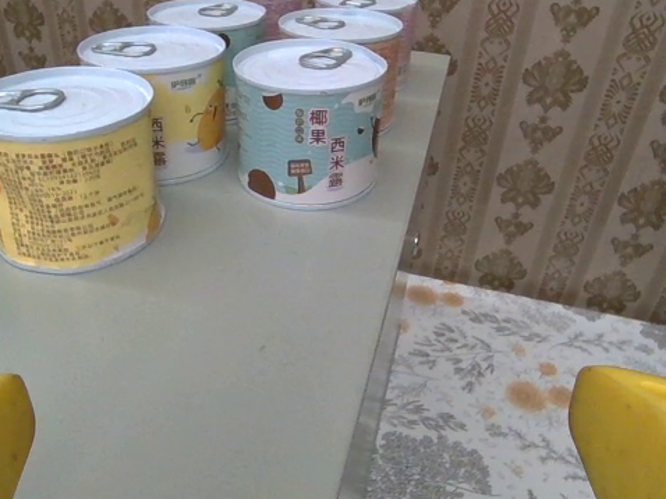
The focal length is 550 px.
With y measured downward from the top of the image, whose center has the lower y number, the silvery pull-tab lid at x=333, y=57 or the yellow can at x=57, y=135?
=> the silvery pull-tab lid
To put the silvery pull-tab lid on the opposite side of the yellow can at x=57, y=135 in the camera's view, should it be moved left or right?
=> left
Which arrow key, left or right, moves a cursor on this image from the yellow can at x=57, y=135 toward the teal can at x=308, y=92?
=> right
